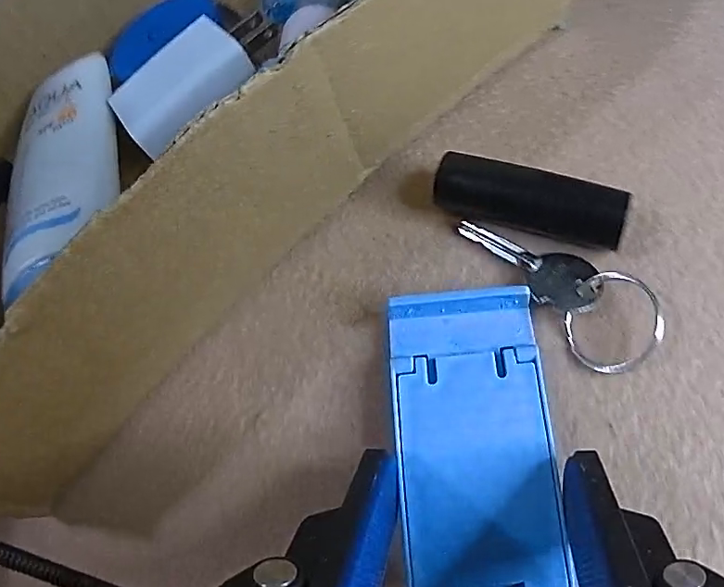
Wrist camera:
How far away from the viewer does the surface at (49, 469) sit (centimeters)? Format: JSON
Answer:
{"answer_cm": 14.4}
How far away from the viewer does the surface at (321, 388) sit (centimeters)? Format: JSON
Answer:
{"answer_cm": 15.0}
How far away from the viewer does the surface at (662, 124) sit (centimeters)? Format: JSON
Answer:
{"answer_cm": 15.4}
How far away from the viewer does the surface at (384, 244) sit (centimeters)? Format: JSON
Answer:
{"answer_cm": 16.1}
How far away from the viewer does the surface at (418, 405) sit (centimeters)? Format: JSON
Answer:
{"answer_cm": 12.7}
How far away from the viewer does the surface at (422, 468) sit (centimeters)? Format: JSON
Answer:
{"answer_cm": 12.0}
